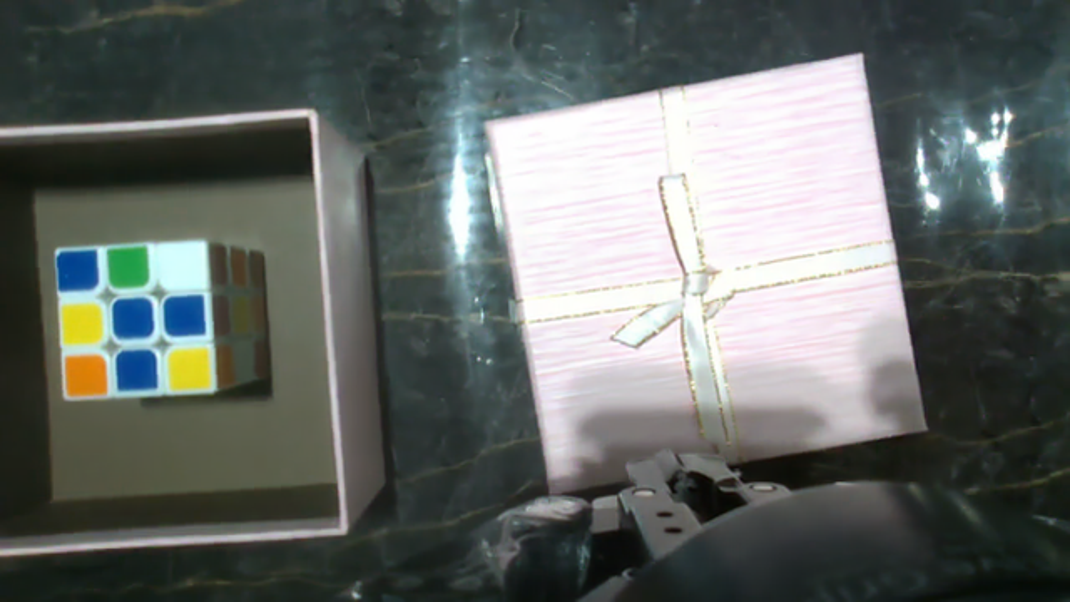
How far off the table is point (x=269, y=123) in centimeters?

6.5

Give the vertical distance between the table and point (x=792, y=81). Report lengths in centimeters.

3.2

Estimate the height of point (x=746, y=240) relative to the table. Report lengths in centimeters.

3.3

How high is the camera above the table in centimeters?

33.1

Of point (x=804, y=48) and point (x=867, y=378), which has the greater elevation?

point (x=867, y=378)

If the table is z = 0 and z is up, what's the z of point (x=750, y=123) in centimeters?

3.3

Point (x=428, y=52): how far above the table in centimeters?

0.0

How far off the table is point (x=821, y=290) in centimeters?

3.2

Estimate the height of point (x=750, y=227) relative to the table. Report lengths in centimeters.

3.3

